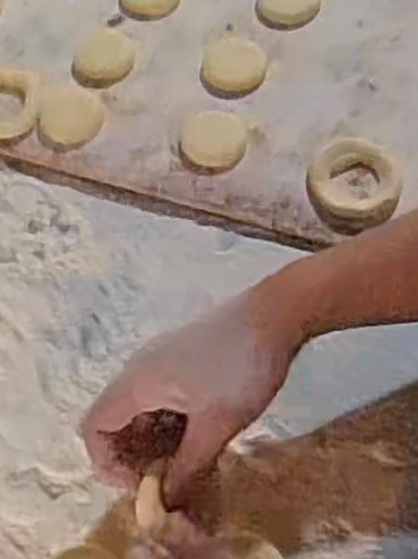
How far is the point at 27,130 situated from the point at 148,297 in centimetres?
16.8

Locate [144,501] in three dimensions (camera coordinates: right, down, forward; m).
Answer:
(-0.034, 0.115, 0.449)

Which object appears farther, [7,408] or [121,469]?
[7,408]

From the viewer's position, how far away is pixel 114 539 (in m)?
0.500

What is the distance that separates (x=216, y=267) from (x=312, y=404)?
4.65 inches

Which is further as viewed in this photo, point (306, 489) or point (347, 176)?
point (347, 176)

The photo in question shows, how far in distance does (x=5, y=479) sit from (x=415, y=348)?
0.271 m

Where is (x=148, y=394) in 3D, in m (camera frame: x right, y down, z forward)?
(-0.031, 0.059, 0.443)

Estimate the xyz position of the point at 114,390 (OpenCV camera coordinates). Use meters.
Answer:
(-0.049, 0.058, 0.447)

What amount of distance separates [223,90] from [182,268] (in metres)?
0.155

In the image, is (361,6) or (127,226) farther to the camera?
(361,6)

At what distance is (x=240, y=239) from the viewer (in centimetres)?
60.2

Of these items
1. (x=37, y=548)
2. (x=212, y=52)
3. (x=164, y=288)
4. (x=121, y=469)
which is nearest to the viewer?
(x=121, y=469)

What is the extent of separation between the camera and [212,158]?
0.623 m

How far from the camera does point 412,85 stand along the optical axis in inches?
25.55

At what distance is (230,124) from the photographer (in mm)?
636

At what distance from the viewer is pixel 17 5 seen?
2.306 feet

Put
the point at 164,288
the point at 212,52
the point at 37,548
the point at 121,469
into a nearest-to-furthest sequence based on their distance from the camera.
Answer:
the point at 121,469
the point at 37,548
the point at 164,288
the point at 212,52

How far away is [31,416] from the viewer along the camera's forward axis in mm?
545

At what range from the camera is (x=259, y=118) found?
63.8cm

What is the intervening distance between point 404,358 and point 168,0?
36.2 centimetres

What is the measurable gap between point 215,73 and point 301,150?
10.2 centimetres

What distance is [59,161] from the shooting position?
63.1 cm
